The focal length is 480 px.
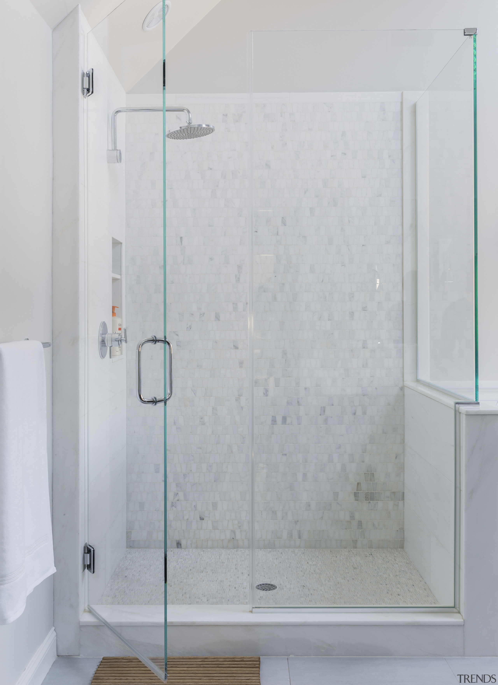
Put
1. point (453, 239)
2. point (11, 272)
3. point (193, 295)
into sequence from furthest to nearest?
1. point (193, 295)
2. point (453, 239)
3. point (11, 272)

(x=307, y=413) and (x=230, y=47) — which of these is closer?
(x=307, y=413)

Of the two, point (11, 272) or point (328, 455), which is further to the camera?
point (328, 455)

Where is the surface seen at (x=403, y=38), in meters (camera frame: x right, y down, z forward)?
(0.59, -1.16, 1.83)

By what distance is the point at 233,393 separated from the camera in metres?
2.40

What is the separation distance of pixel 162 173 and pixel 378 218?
86 cm

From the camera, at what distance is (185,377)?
2387mm

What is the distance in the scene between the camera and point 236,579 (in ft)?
6.80

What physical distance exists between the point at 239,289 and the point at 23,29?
1.32 metres

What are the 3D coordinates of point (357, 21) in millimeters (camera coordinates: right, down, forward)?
(562, -1669, 2484)

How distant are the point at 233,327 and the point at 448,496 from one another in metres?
1.21

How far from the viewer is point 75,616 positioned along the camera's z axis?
174 cm

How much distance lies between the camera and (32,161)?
155 cm

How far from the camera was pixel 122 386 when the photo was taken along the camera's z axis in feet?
5.25

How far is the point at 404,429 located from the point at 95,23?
198 centimetres

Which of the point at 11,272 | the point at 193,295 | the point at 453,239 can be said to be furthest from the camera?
the point at 193,295

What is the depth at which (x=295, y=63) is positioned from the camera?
1.81m

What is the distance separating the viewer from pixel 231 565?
7.23 ft

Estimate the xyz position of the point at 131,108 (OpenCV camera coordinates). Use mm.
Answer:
(-383, -766, 1560)

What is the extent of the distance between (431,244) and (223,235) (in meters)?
0.99

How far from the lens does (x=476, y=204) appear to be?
180cm

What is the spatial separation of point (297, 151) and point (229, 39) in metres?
1.05

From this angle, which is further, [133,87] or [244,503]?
[244,503]
